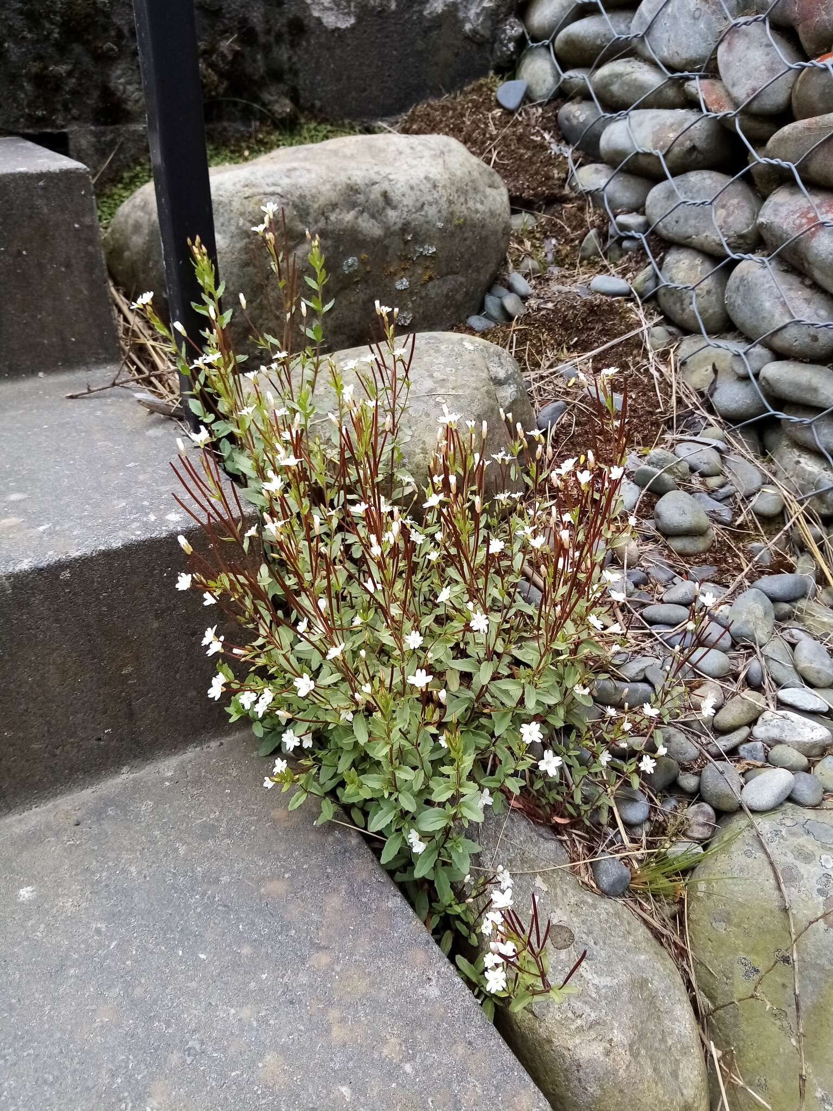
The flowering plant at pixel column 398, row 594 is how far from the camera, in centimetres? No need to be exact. 79 cm.
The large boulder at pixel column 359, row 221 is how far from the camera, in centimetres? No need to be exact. 112 cm.
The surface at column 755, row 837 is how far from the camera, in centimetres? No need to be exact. 87 cm.
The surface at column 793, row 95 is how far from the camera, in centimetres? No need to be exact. 111 cm.
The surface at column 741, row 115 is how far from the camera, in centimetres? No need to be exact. 116 cm.
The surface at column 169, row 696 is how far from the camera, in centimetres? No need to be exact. 85 cm.
